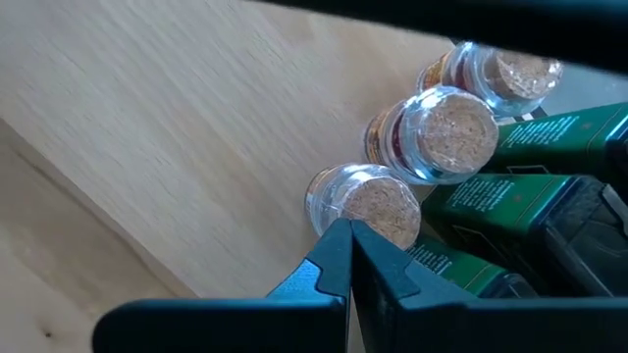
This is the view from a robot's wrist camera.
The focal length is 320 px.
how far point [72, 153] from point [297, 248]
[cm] About 12 cm, straight-line.
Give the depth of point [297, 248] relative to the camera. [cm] I'd estimate 17 cm.
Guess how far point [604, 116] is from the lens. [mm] Estimated at 120 mm.
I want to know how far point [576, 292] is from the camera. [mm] Approximately 101 mm.
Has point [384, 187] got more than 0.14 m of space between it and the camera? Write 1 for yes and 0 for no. 0
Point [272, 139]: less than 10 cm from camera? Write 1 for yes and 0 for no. 0
